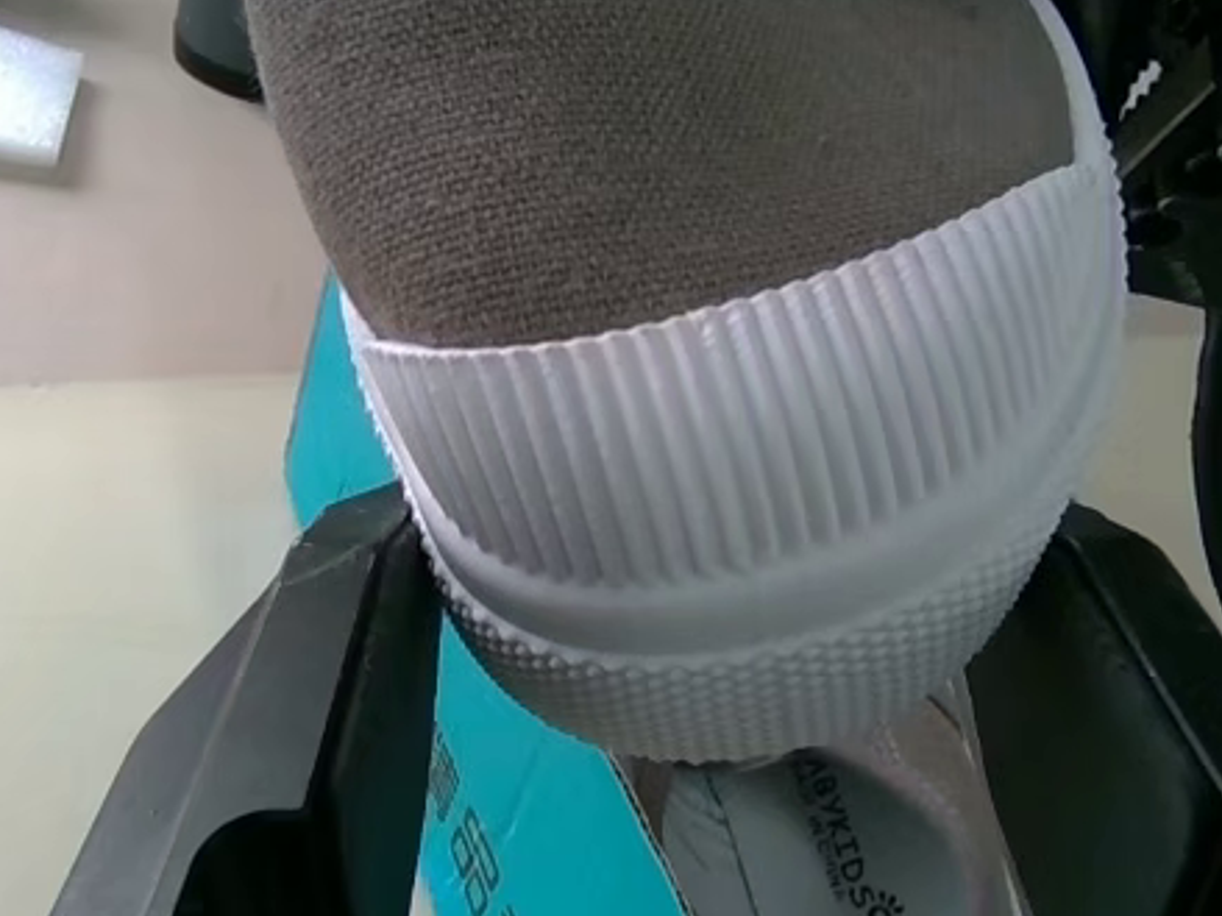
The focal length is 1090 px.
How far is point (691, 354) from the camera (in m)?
0.063
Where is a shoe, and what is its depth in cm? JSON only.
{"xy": [711, 190], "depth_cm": 6.6}
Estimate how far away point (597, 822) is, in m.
0.144
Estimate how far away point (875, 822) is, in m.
0.178
